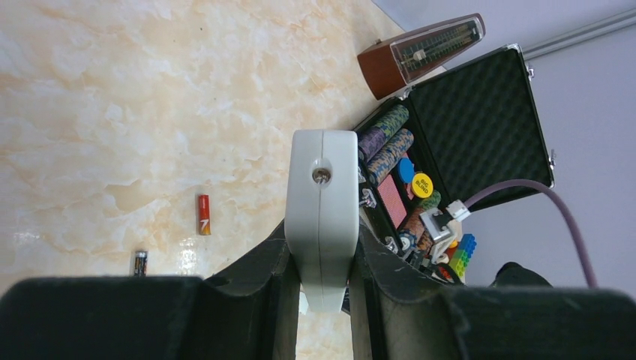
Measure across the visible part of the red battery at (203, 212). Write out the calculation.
Real size ~ 4.2 cm
Endpoints: (203, 195), (204, 234)
Size in the image = sqrt((204 - 203)**2 + (234 - 195)**2) = 39 px
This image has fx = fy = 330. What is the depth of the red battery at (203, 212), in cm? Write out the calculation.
Distance from the camera = focal length * real size / size in the image = 330 * 4.2 / 39 = 35.5 cm
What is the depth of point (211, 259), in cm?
35.1
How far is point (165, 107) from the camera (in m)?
0.336
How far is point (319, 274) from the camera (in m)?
0.114
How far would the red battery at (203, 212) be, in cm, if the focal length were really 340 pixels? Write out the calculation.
Distance from the camera = focal length * real size / size in the image = 340 * 4.2 / 39 = 36.6 cm
